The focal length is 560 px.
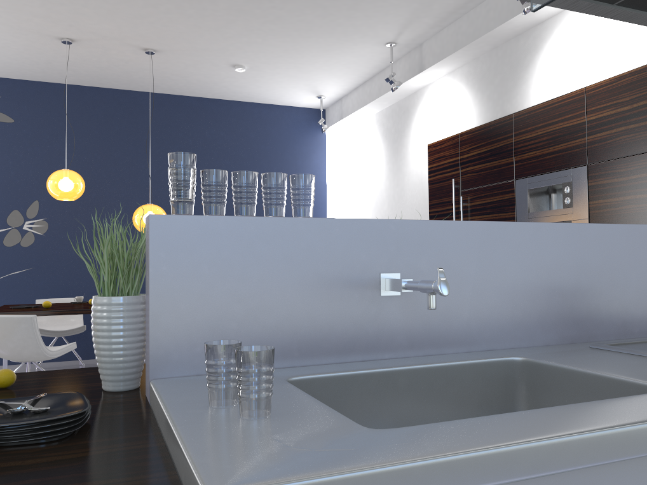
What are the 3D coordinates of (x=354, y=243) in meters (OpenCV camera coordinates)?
(0.08, 0.00, 1.55)

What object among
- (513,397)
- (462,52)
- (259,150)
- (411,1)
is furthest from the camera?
(259,150)

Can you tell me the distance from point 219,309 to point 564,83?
4125 mm

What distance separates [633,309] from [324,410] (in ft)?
4.59

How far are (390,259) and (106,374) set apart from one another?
2.66 feet

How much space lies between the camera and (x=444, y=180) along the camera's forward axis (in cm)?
602

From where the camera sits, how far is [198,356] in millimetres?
1376

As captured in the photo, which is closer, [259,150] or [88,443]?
[88,443]

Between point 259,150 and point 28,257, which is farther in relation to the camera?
point 259,150

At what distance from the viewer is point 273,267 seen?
1457 millimetres

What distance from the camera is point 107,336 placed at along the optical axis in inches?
56.3

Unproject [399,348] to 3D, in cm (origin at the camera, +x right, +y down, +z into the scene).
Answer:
(21, 30, 159)

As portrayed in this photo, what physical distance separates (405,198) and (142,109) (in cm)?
367

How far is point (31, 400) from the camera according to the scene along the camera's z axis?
45.8 inches

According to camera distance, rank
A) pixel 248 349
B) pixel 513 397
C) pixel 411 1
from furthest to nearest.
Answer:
pixel 411 1 > pixel 513 397 > pixel 248 349

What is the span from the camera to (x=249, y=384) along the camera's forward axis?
965 mm

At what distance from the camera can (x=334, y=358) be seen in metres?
1.51

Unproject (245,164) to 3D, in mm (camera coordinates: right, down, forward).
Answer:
(-1105, -1109, 7996)

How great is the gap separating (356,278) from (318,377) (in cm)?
30

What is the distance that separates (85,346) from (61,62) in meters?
3.43

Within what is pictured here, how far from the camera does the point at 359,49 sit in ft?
20.1

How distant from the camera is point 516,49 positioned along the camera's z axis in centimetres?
508

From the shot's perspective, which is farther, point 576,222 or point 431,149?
point 431,149
